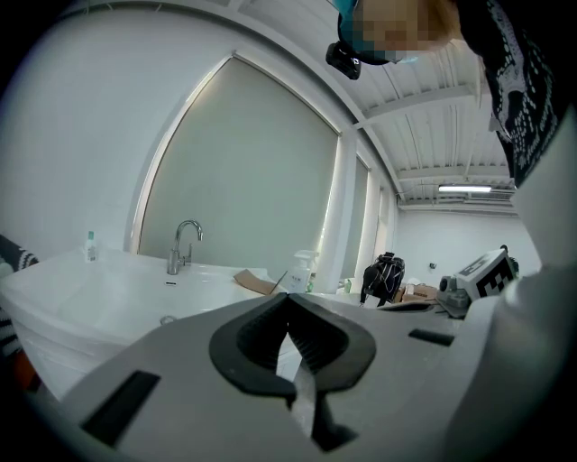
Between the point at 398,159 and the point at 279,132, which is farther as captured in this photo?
the point at 398,159

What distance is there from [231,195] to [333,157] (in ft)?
4.364

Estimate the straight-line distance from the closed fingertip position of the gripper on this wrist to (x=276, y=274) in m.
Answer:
1.058

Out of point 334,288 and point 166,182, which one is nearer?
point 166,182

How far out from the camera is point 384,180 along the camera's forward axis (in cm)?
237.8

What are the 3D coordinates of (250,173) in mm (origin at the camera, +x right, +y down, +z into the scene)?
(-258, -389, 907)

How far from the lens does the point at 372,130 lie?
158.2 cm

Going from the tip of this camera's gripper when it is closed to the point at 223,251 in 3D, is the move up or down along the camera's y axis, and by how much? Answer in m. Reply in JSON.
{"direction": "down", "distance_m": 0.097}

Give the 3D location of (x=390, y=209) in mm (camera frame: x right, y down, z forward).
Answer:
(2334, -414, 2580)

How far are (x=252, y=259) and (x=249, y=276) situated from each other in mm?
279

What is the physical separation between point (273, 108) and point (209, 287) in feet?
4.662

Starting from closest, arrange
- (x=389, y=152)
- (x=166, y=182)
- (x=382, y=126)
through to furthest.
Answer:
1. (x=166, y=182)
2. (x=382, y=126)
3. (x=389, y=152)

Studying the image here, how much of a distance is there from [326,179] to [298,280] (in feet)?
4.283

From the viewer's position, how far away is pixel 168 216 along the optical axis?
24.40 inches

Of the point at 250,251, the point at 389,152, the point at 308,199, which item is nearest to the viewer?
the point at 250,251

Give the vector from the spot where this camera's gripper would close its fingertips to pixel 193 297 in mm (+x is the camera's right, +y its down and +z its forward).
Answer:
(-384, 226, 338)

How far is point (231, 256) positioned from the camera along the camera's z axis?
2.830 feet

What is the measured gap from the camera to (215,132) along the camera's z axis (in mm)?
722

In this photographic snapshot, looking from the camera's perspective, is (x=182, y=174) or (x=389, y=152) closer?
(x=182, y=174)

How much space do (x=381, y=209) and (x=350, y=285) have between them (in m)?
1.847

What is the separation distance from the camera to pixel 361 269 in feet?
6.856

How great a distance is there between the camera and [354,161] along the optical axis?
1572mm

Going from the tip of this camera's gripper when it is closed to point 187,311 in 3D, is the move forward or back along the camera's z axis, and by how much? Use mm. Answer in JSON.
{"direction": "forward", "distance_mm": 303}

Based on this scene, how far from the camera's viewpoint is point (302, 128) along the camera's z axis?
1191 mm

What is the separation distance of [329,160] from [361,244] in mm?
1493

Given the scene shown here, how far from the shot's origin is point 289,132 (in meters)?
1.096

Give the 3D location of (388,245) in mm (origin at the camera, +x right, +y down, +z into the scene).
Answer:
(2221, 387, 2543)
